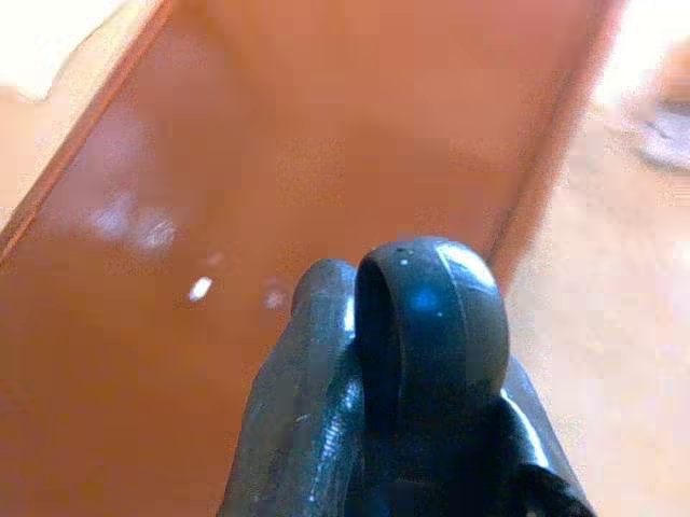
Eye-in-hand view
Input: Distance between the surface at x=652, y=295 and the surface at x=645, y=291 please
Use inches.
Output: 0.4 inches
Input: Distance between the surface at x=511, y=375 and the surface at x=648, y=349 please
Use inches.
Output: 25.6 inches
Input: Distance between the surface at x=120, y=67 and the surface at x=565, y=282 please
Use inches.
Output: 34.2 inches
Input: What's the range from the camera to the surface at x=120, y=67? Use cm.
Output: 82.5 centimetres
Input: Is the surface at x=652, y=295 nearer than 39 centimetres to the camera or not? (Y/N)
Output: N
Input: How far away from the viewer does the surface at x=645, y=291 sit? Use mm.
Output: 614 millimetres
